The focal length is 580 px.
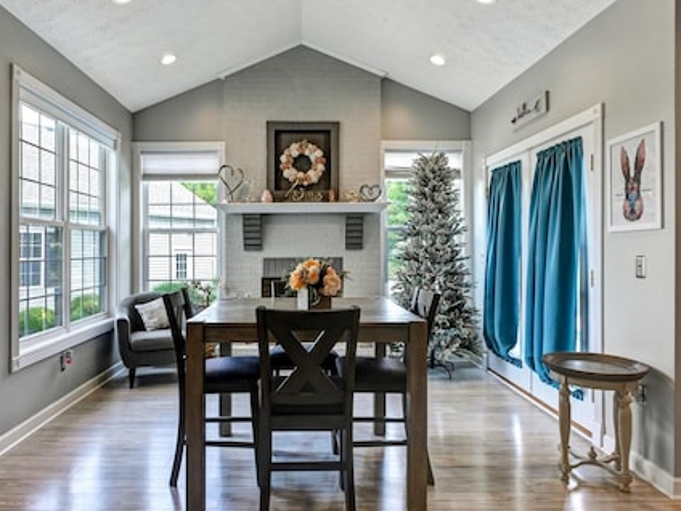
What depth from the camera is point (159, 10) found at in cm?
434

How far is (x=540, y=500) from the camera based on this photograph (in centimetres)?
296

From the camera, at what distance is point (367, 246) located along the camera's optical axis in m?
6.46

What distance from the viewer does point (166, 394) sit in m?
4.87

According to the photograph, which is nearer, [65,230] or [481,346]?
[65,230]

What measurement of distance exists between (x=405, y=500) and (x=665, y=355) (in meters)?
1.53

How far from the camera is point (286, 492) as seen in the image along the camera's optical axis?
3003 millimetres

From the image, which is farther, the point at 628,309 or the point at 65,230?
the point at 65,230

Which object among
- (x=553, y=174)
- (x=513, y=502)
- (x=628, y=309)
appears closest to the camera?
(x=513, y=502)

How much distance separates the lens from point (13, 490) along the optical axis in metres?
2.92

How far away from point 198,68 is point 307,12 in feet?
4.10

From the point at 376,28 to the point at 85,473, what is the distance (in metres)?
4.30

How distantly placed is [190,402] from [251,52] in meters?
4.32

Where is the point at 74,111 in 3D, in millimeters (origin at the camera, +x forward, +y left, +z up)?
(4561, 2161, 1169)

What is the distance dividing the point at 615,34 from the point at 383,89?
321 cm

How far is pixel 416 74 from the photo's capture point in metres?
6.05

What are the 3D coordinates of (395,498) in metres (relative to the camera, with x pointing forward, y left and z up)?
(2.94, -0.27, -1.21)

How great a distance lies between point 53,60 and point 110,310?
2.52m

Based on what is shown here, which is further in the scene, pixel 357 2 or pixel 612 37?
pixel 357 2

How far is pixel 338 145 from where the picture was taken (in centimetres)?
638

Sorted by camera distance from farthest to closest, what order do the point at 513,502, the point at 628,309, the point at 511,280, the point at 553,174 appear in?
the point at 511,280 > the point at 553,174 > the point at 628,309 > the point at 513,502

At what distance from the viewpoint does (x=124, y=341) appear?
5.11m

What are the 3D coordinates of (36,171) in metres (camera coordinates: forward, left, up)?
(4.10, 2.23, 0.62)
